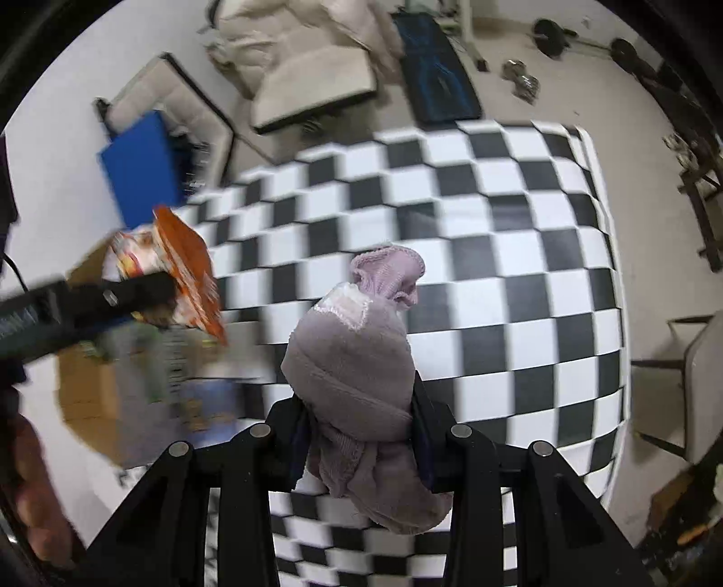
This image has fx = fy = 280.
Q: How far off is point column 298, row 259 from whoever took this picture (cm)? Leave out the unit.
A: 24.8
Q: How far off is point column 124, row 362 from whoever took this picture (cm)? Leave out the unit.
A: 20.2
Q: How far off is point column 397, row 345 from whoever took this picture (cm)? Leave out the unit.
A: 9.1
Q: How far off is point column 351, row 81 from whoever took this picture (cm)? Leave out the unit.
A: 63.1
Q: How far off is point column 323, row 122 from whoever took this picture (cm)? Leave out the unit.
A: 112.7
